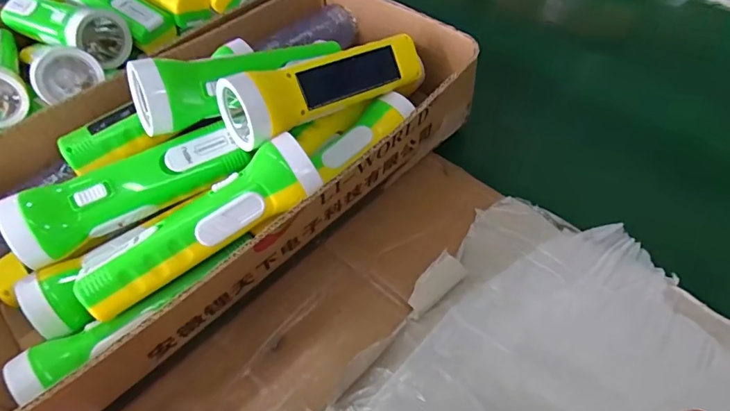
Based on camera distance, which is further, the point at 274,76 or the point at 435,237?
the point at 435,237

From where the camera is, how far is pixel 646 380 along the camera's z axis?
0.305 metres

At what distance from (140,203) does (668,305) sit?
14.94 inches

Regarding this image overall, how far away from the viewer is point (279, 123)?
327mm

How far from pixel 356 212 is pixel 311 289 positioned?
0.076 meters

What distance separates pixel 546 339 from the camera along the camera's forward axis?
327 mm

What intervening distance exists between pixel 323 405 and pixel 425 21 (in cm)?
32.0

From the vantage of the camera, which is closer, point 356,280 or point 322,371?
point 322,371

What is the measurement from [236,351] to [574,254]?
0.851 feet

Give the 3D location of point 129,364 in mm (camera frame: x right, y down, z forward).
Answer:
(-141, 95, 283)

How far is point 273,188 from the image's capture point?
12.38 inches

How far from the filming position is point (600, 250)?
14.06 inches

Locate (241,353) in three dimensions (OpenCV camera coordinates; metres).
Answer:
(-0.088, 0.106, 0.338)

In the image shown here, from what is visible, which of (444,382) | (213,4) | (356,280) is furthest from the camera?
(213,4)

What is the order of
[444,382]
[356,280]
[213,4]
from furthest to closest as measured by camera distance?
[213,4] > [356,280] > [444,382]

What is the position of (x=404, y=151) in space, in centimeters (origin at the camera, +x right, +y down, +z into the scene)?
(3.2, -4.4, 38.4)

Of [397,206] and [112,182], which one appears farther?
[397,206]

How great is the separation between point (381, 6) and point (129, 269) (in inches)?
12.43

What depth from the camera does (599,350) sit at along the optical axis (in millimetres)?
316

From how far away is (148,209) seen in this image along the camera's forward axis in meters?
0.345

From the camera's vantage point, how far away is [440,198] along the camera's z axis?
40.3cm

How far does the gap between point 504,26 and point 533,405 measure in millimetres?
568

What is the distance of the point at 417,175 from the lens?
416 millimetres
